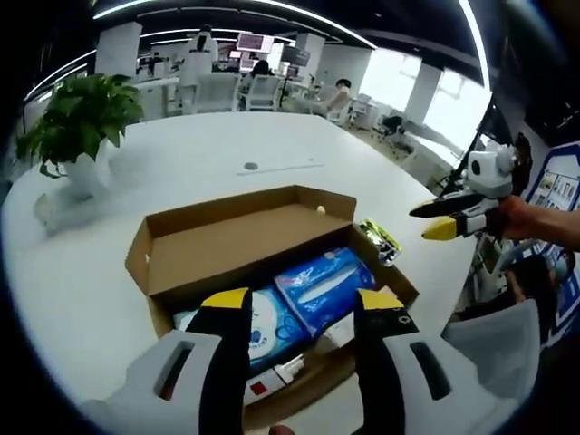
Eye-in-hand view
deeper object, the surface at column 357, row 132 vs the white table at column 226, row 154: The surface at column 357, row 132
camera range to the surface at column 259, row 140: 65.8 cm
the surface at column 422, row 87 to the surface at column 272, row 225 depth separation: 319.9 cm
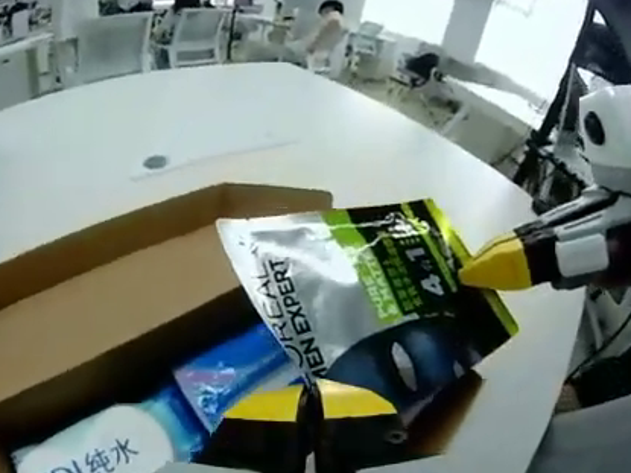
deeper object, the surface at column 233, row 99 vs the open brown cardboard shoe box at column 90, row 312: The surface at column 233, row 99
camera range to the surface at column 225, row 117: 59.7 cm
